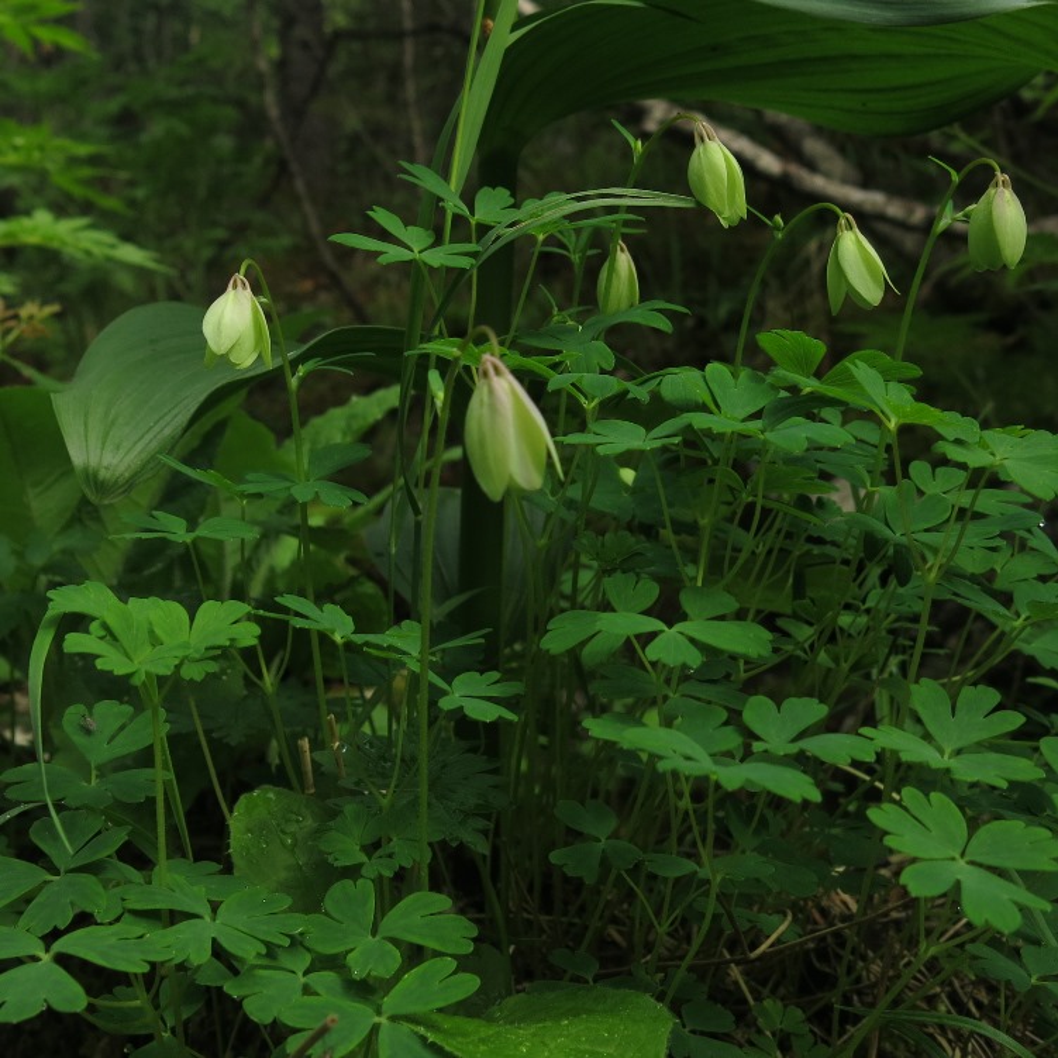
### What would you say the width of the green stem at (x=929, y=252) is (cm)?
About 0.2 centimetres

### From the green stem at (x=929, y=252), how far is the large strap-shaped leaf at (x=161, y=389) (cm)?
About 23.0 centimetres

